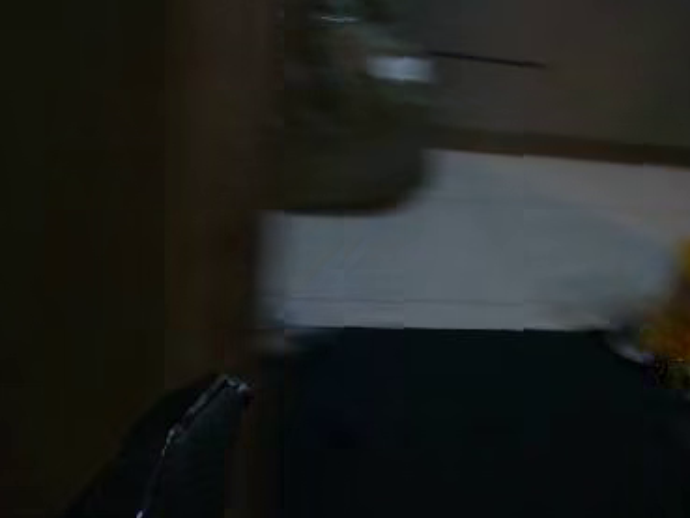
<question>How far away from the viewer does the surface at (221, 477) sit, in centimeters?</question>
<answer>9.3cm.</answer>
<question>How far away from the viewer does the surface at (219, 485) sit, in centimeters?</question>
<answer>9.2cm.</answer>
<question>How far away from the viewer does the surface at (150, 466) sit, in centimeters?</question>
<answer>8.2cm.</answer>
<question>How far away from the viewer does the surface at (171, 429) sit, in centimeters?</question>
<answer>9.0cm.</answer>
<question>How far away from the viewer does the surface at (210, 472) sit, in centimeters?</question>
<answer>8.9cm.</answer>
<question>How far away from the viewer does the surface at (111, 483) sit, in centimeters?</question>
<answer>7.9cm.</answer>
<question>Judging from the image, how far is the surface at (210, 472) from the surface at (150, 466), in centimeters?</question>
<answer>0.9cm.</answer>
